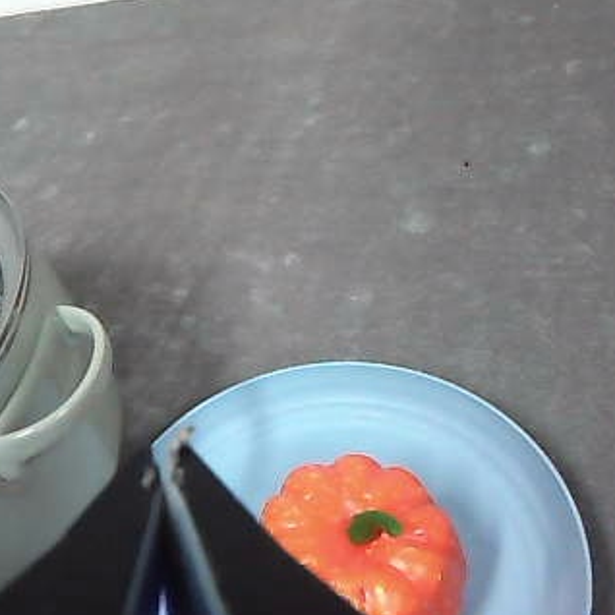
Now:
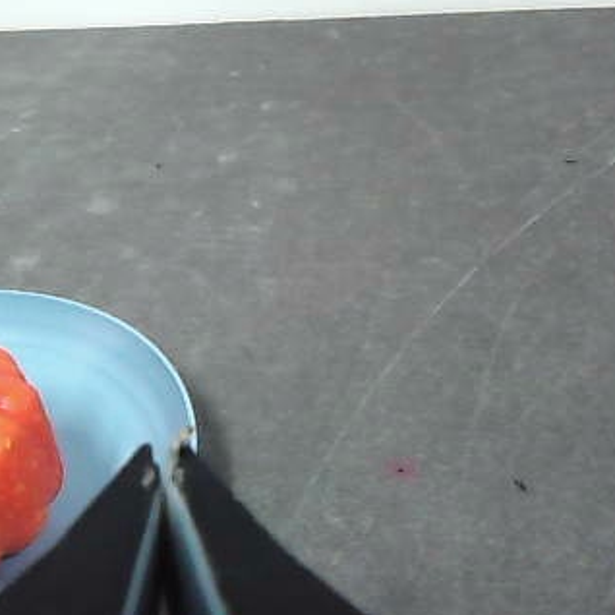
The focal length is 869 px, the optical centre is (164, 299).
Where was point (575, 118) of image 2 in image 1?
out of view
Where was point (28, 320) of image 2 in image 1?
[391, 389]
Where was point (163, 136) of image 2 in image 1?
[464, 121]
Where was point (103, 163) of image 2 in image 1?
[408, 163]
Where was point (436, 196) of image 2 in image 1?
out of view
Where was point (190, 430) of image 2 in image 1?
[577, 529]
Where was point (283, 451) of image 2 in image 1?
out of view
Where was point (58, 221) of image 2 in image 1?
[381, 245]
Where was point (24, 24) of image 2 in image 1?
out of view
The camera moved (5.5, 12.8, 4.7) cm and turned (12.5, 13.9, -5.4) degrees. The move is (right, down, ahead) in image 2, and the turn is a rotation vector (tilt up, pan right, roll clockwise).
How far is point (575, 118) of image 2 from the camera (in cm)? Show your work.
Same point in image 1: out of view, so can't triangulate
Depth ≈ 50.9 cm
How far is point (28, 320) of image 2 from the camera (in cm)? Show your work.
Same point in image 1: (391, 389)
Lens distortion: small
Corrected for the turn = (391, 389) rotated by (-12.5, -13.9, 5.4) degrees = (162, 594)
Disparity in y = 594 − 320 = 274 px
Pixels from centre = 594 − 299 = 295 px
Depth = (focal length × move down − pixels from centre × move ahead) / disparity = (869 × 12.8 − 295 × 4.7) / 274 = (11123.2 − 1386.5) / 274 = 9736.7 / 274 = 35.5 cm
